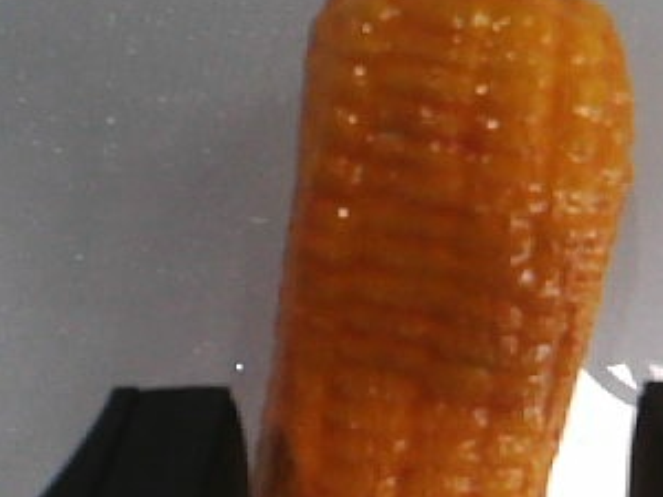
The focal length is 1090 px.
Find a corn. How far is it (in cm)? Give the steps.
Position in the image: (469, 104)
Edges: (282, 311), (585, 348)
Apparent size = √((585 − 282)² + (348 − 311)²) = 305 px
Real size ≈ 3.9 cm
Distance = focal length × real size / apparent size = 1090 × 3.9 / 305 = 13.9 cm
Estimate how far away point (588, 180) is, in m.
0.14
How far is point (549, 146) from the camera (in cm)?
13.5
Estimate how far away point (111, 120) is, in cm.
17.5
